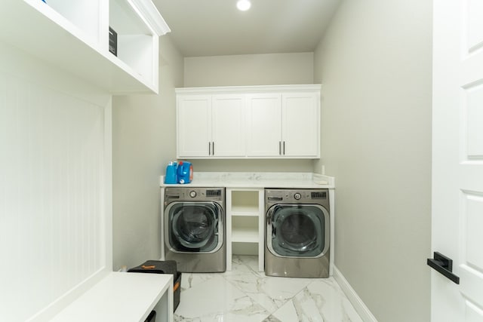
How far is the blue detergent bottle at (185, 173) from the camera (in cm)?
244.1
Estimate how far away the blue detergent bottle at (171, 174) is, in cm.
235.4
